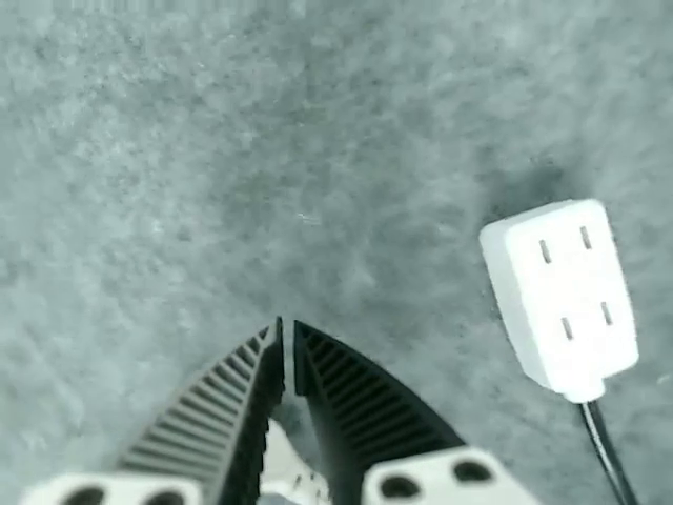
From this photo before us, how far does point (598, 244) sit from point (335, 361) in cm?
7.7

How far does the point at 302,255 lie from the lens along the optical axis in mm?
147

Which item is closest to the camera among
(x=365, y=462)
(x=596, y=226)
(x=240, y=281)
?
(x=365, y=462)

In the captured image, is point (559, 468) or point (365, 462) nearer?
point (365, 462)

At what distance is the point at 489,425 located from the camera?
15.2 cm

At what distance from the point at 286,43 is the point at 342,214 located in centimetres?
5.3

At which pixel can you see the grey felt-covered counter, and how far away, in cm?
(158, 157), 14.3 cm

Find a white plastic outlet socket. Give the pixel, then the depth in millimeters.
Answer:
(564,296), 129 millimeters

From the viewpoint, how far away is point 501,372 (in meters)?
0.15

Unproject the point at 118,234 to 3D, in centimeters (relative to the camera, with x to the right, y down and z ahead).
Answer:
(-6.6, -0.6, 14.4)

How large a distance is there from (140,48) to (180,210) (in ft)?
0.16

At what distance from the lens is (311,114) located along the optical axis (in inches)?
5.67

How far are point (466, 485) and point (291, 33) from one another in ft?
0.42

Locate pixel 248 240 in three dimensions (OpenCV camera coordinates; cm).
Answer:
(-2.7, -0.4, 14.6)

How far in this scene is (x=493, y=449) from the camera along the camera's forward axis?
15.3 centimetres

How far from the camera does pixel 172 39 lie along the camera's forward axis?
14.1 cm

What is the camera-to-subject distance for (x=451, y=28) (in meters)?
0.14

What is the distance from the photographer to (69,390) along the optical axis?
0.15 metres

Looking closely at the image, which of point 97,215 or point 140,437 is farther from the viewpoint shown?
point 97,215
